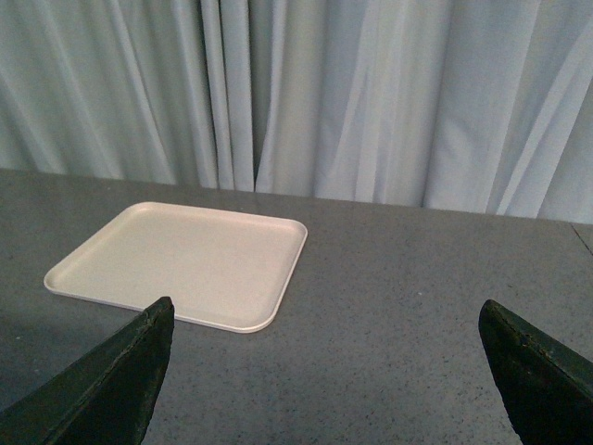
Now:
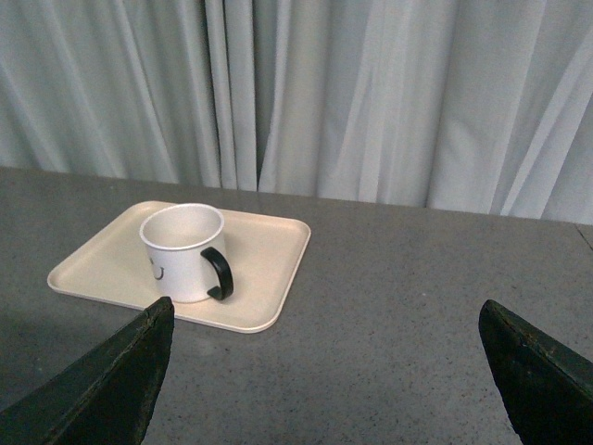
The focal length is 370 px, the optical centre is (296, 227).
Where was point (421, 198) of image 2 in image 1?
[417, 198]
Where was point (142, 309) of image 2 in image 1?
[141, 309]
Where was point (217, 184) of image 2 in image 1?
[214, 185]
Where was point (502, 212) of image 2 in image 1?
[498, 212]
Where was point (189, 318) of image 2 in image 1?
[185, 318]
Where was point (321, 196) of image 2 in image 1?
[317, 196]
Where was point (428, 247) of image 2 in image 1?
[424, 246]
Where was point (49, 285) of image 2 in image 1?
[46, 286]
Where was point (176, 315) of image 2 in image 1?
[175, 315]
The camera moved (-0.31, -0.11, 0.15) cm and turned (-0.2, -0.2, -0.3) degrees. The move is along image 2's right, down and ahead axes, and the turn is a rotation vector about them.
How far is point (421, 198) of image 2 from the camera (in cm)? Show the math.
Same point in image 1: (417, 198)
Lens distortion: small
Without the rotation = (417, 198) rotated by (0.2, 0.2, 0.3) degrees = (419, 197)
Shift in x = 419 − 421 = -2 px, too small to triangulate
Depth by eye ≈ 64.8 cm
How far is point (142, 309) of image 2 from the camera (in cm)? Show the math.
Same point in image 1: (141, 309)
Lens distortion: small
Without the rotation = (141, 309) rotated by (0.2, 0.2, 0.3) degrees = (142, 307)
Shift in y = 307 − 309 = -2 px, too small to triangulate
Depth by eye ≈ 43.4 cm
